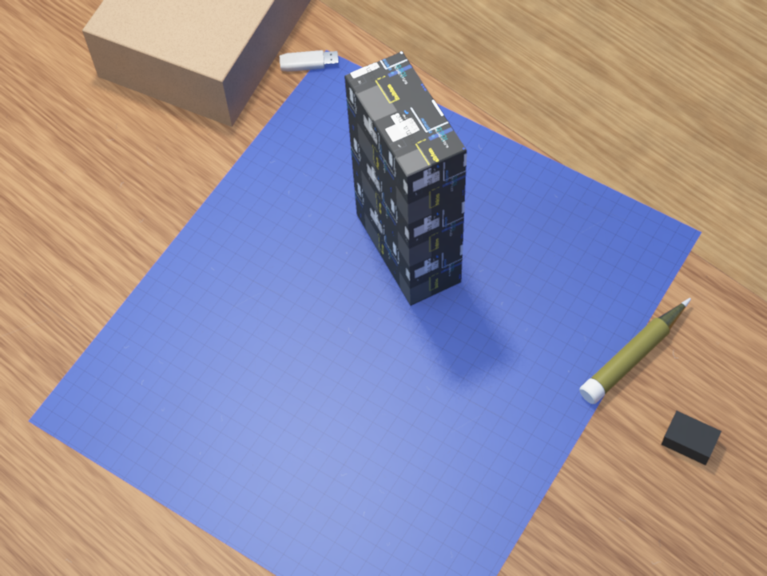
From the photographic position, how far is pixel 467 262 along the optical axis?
40.95 inches

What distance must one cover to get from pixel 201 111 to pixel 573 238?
12.50 inches

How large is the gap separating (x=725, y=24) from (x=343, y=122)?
100.1 cm

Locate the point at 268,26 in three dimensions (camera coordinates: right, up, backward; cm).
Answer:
(-9.3, 21.1, -109.9)

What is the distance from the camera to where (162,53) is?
106.8 centimetres

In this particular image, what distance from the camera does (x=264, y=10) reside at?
1086 mm

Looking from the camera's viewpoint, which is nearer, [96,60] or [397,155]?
[397,155]

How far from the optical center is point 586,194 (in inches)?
41.98

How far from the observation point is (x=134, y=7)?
3.581 feet

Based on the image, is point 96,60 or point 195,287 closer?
point 195,287

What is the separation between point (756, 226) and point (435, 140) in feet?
3.266

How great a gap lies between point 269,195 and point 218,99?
0.087m

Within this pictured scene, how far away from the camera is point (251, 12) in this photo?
3.561 feet

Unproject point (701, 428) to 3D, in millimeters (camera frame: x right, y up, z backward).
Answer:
(223, -98, -953)

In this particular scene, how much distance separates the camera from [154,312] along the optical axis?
1.027 m

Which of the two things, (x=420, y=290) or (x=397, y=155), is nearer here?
(x=397, y=155)

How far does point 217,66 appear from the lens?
3.480 feet
